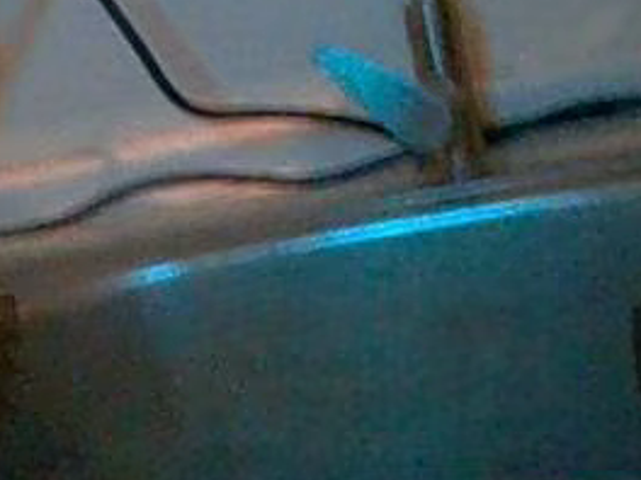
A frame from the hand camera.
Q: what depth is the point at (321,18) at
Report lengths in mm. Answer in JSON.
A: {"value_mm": 505}
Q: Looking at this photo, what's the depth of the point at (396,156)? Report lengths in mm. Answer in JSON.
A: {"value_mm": 511}
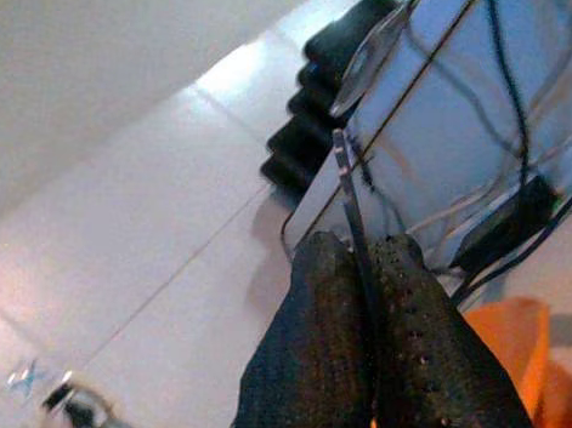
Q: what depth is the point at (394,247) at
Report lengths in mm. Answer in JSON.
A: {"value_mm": 84}
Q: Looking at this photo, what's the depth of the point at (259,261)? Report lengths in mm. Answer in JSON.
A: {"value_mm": 916}
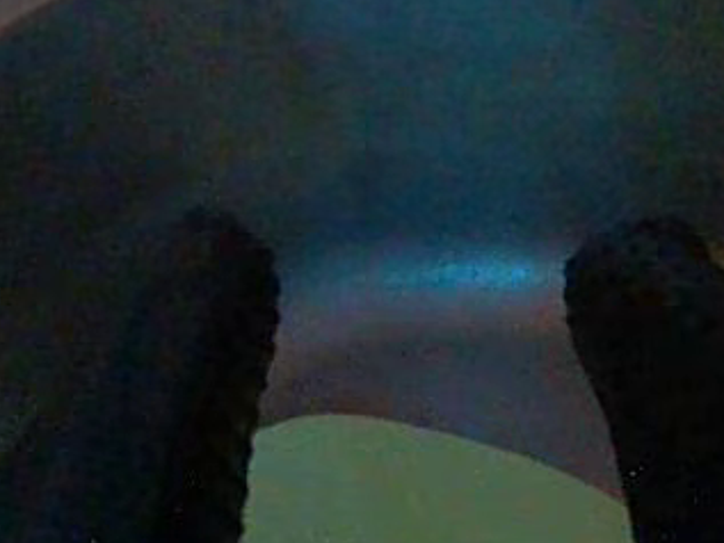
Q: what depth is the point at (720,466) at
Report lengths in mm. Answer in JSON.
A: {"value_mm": 71}
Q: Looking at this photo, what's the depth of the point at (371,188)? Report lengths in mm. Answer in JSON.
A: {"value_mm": 335}
